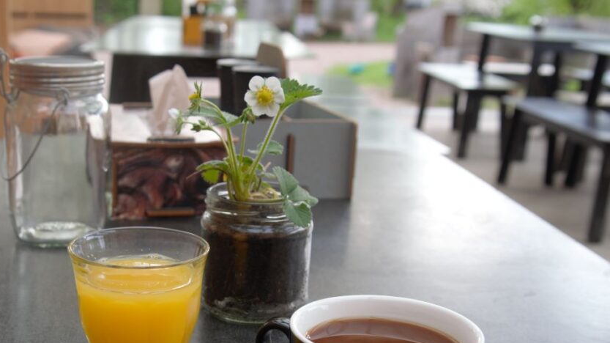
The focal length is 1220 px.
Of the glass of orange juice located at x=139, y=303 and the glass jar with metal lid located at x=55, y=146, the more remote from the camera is the glass jar with metal lid.
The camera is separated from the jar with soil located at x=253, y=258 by 84.2cm.
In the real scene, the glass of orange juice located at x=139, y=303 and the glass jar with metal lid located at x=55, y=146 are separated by 36.5cm, point to point.
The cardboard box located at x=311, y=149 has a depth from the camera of 115.6cm.
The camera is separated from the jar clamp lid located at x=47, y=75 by 97.0cm.
